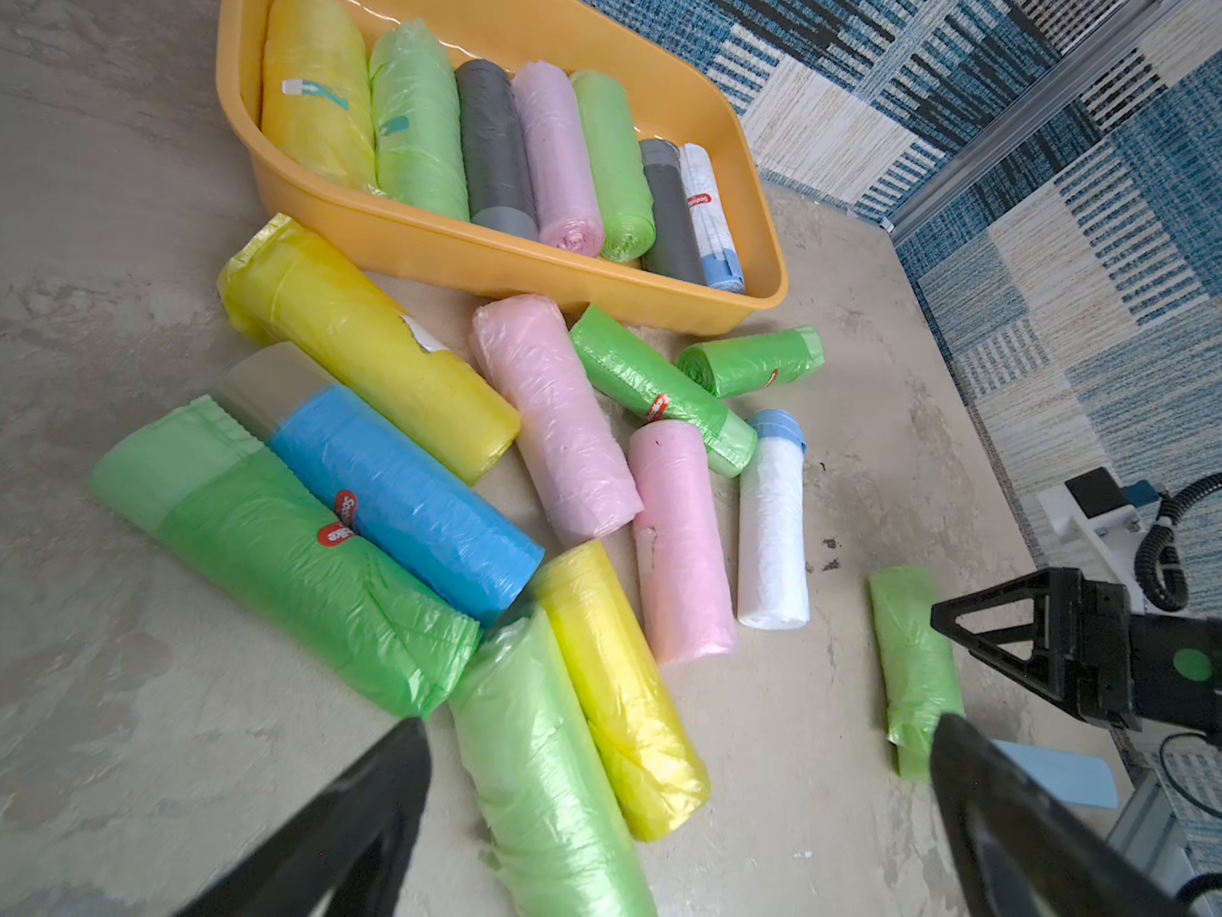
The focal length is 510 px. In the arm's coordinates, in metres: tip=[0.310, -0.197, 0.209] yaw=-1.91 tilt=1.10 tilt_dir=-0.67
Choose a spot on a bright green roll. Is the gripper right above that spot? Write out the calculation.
Bright green roll: at (527, 750)
Spot straight below the gripper: (478, 755)
Offset right in the picture ≈ 0.015 m
Offset up in the picture ≈ 0.001 m
Picture right, in the arm's axes = (cos(yaw), sin(yaw)) = (cos(-1.91), sin(-1.91)) = (-0.333, -0.943)
Picture up, in the arm's axes = (-sin(yaw), cos(yaw)) = (0.943, -0.333)
Move = offset right × picture right + offset up × picture up = 0.015 × (-0.333, -0.943) + 0.001 × (0.943, -0.333) = (-0.004, -0.014) m
New position = tip + move = (0.310, -0.197) + (-0.004, -0.014) = (0.306, -0.211) m
Distance to move = √((-0.004)² + (-0.014)²) = 0.015 m
Lined up (within 0.02 m)? 0.015 < 0.02, so yes
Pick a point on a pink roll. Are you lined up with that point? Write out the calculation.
Pink roll: at (674, 526)
Spot straight below the gripper: (478, 755)
Offset right in the picture ≈ 0.085 m
Offset up in the picture ≈ 0.106 m
Picture right, in the arm's axes = (cos(yaw), sin(yaw)) = (cos(-1.91), sin(-1.91)) = (-0.333, -0.943)
Picture up, in the arm's axes = (-sin(yaw), cos(yaw)) = (0.943, -0.333)
Move = offset right × picture right + offset up × picture up = 0.085 × (-0.333, -0.943) + 0.106 × (0.943, -0.333) = (0.072, -0.115) m
New position = tip + move = (0.310, -0.197) + (0.072, -0.115) = (0.382, -0.312) m
Distance to move = √(0.072² + (-0.115)²) = 0.136 m
Lined up (within 0.02 m)? 0.136 ≥ 0.02, so no
